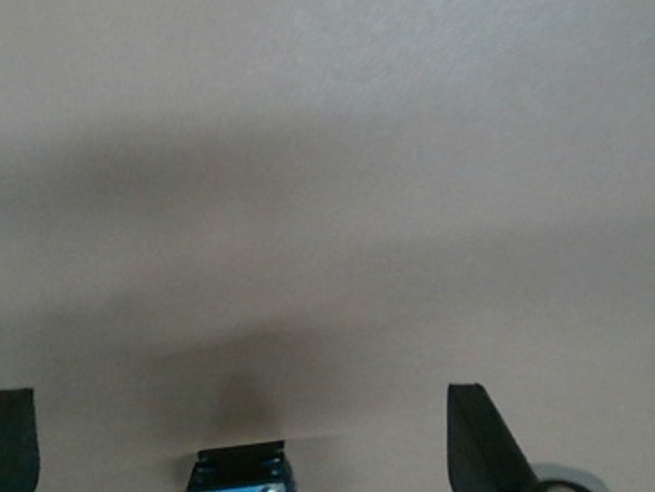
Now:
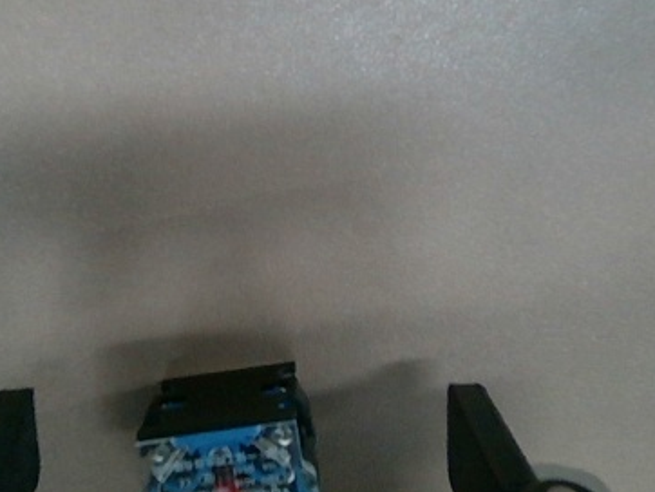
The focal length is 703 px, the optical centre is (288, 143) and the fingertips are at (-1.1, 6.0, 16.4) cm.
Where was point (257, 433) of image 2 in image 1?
[259, 490]
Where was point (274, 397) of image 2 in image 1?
[270, 466]
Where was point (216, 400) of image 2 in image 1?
[235, 466]
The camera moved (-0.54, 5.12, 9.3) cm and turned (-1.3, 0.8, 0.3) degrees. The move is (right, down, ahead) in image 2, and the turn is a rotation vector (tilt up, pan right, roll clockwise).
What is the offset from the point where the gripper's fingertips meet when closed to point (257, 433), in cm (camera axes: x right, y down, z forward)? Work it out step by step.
Match in image 1: (259, 490)
Lens distortion: small, but the shift is too small to rely on once the turn is undone
Depth ≈ 13.9 cm
Right of the camera = (x - centre x) * depth / focal length = (257 - 288) * 13.9 / 703 = -0.6 cm
Down from the camera = (y - centre y) * depth / focal length = (433 - 143) * 13.9 / 703 = 5.7 cm
Offset = (right, down, depth) - fingertips = (-0.6, 5.7, 13.9) - (-1.1, 6.0, 16.4) = (0.5, -0.3, -2.5) cm
If I closed now, would that point be between the fingertips? yes
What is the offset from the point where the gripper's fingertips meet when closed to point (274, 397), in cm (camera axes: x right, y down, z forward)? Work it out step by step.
Match in image 1: (270, 466)
Lens distortion: small
Corrected for the turn = (270, 466) rotated by (1.3, -0.8, -0.3) degrees = (262, 447)
Parallax in y = 447 - 397 = 50 px
Pixels from centre = 447 - 143 = 304 px
Depth = (focal length * move down - pixels from centre * move ahead) / parallax = (703 * 5.12 - 304 * 9.3) / 50 = (3599.36 - 2827.2) / 50 = 772.16 / 50 = 15.4 cm
Right of the camera = (x - centre x) * depth / focal length = (274 - 288) * 15.4 / 703 = -0.3 cm
Down from the camera = (y - centre y) * depth / focal length = (397 - 143) * 15.4 / 703 = 5.6 cm
Offset = (right, down, depth) - fingertips = (-0.3, 5.6, 15.4) - (-1.1, 6.0, 16.4) = (0.8, -0.4, -1.0) cm
If I closed now, would that point be between the fingertips? yes
